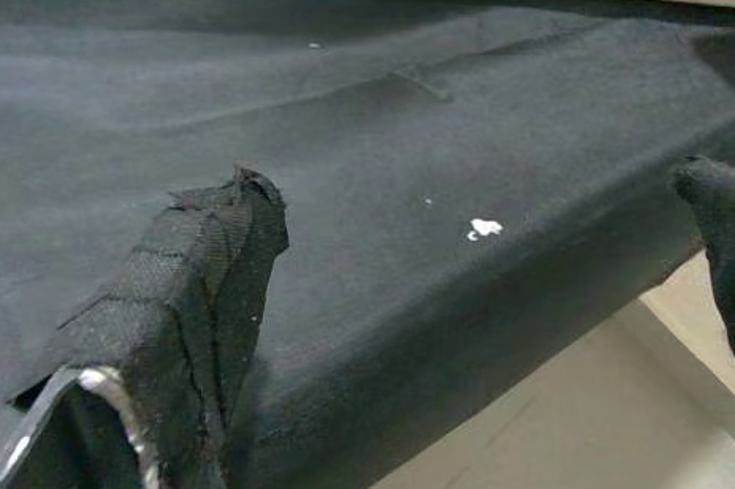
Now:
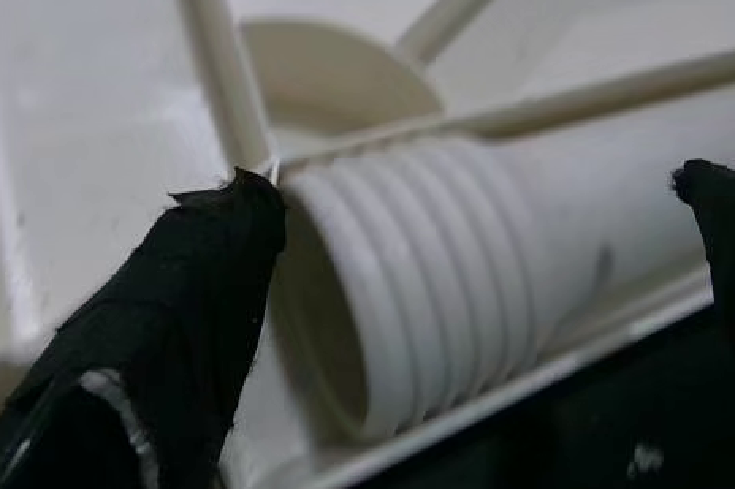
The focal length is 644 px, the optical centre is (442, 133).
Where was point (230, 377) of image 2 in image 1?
on the gripper
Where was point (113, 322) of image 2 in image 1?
on the gripper
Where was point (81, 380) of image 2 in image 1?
on the gripper
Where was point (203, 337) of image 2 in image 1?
on the gripper
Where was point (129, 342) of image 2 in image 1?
on the gripper
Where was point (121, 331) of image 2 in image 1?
on the gripper
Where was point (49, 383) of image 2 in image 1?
on the gripper
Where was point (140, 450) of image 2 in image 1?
on the gripper
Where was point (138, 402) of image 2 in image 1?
on the gripper
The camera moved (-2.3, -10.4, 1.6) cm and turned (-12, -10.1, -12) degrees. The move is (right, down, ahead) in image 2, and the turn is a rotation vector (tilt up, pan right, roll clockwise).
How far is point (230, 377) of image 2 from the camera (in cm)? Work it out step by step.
In image 1: it moves with the camera, so can't triangulate
Depth ≈ 7.7 cm
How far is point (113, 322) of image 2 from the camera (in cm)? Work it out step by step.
In image 1: it moves with the camera, so can't triangulate
Depth ≈ 6.2 cm
